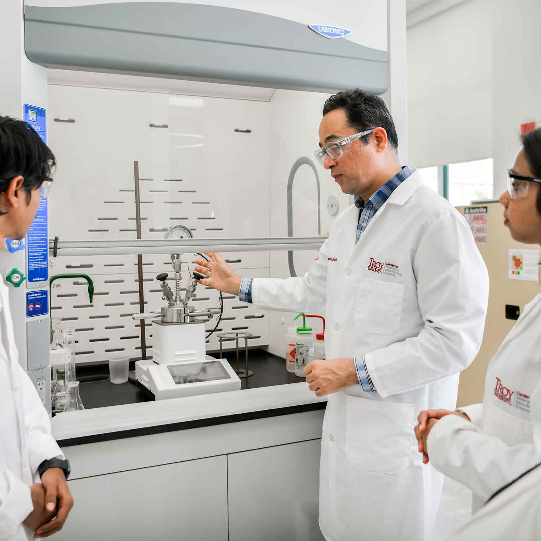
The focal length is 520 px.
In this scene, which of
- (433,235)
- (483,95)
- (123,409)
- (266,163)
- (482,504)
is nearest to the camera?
(482,504)

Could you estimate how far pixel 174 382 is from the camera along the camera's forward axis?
181 cm

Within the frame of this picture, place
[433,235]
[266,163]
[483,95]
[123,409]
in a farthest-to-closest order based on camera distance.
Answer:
[483,95]
[266,163]
[123,409]
[433,235]

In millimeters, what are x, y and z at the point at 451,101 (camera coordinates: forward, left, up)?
(4234, -1461, 1365)

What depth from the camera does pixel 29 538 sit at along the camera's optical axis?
3.71 feet

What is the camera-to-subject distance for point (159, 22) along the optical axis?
1597mm

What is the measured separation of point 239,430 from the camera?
1.73 m

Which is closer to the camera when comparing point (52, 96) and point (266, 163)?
point (52, 96)

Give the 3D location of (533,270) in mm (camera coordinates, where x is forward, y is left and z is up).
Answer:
(3303, -1663, -1)

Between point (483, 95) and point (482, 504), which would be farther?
point (483, 95)

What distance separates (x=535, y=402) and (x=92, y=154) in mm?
1471

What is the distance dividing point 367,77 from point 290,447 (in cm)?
135

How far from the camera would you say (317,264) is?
5.99 ft

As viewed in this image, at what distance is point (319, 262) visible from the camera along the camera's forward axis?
5.97ft

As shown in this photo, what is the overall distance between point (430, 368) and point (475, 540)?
1.75ft

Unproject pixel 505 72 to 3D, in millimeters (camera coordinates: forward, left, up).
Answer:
(3771, -1696, 1429)

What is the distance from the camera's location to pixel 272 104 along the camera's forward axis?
1957mm

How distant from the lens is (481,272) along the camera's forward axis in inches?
55.6

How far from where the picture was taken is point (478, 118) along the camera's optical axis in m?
3.98

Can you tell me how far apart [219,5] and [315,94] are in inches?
18.8

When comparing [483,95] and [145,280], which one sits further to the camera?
[483,95]

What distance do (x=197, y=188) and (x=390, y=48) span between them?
0.88 meters

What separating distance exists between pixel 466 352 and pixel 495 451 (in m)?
0.49
